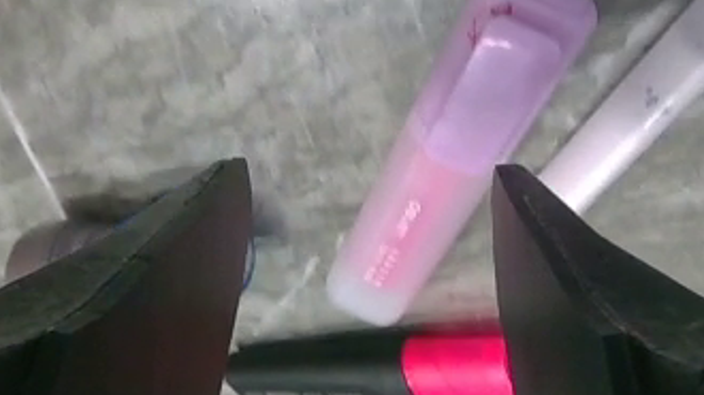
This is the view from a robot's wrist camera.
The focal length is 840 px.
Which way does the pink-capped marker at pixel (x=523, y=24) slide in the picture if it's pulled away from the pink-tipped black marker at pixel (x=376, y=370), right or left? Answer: right
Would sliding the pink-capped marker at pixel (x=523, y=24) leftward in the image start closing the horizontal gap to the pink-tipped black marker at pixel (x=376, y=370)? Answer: yes
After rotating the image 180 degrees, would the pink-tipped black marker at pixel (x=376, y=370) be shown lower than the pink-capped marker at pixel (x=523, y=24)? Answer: no
